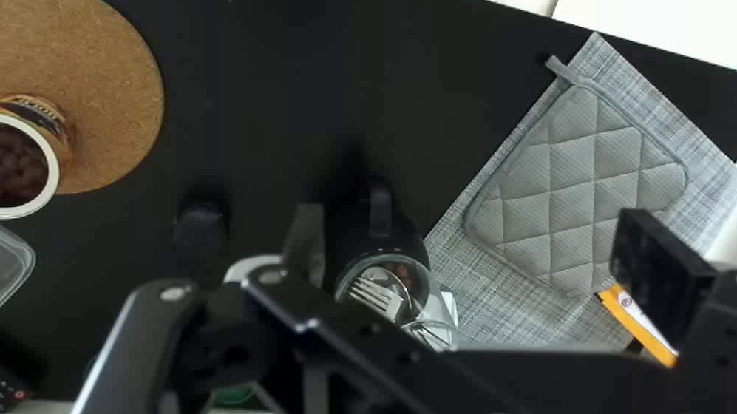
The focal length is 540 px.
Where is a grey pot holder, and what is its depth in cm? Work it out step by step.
Pixel: (611, 153)
Opposite edges: (546, 284), (664, 96)
Size in pixels = sqrt((664 - 546)^2 + (284 - 96)^2) = 222 px
Physical size ≈ 24.1 cm
Depth = focal length * physical size / size in pixels = 540 * 24.1 / 222 = 58.6 cm
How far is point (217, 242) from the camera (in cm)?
49.4
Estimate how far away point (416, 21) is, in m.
0.49
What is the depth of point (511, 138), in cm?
55.8
